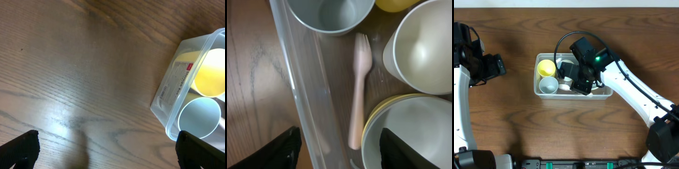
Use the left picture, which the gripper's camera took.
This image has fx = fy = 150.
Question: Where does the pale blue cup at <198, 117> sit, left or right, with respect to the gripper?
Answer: right

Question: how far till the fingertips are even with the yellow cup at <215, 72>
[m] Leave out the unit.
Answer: 0.166

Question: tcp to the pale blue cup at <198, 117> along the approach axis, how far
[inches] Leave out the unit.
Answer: 6.2

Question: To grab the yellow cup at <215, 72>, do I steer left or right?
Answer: right

